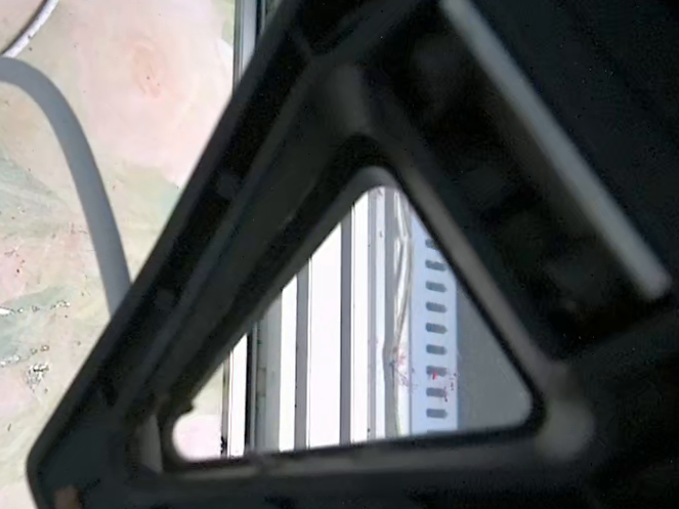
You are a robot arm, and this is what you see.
distance from camera to the surface at column 138, row 381?
1. 0.175 metres
2. 0.047 metres
3. 0.091 metres
4. 0.339 metres
Answer:
3
How far away does the surface at column 55, row 40 sit from the point where this was shot?
1. 0.256 metres
2. 0.467 metres
Answer:
1
The surface at column 281, row 258 is how far from the surface at column 399, row 388?
1. 0.288 metres
2. 0.653 metres
3. 0.434 metres
Answer:
1
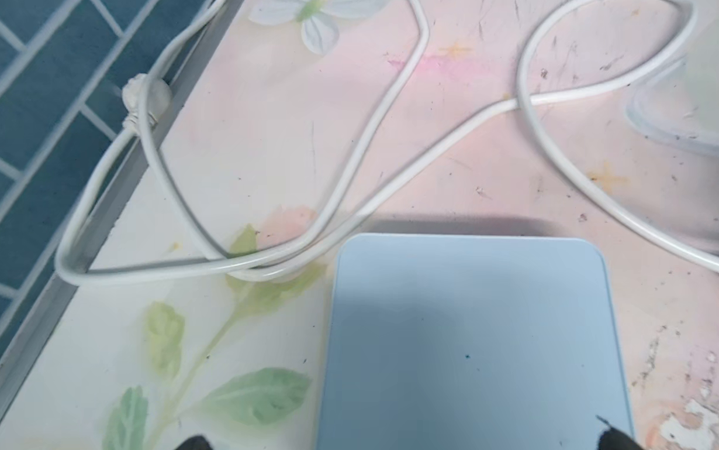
distance from camera to the pale blue scale near column 468, row 356?
1. 0.105 metres
2. 0.163 metres
Answer:
2
How far away does the surface at column 117, row 41 sit from the point where this was shot?
1. 0.165 metres
2. 0.333 metres
Answer:
2
The pale blue scale near column 468, row 356 is how far from the surface at column 517, row 333?
Answer:
0.023 metres
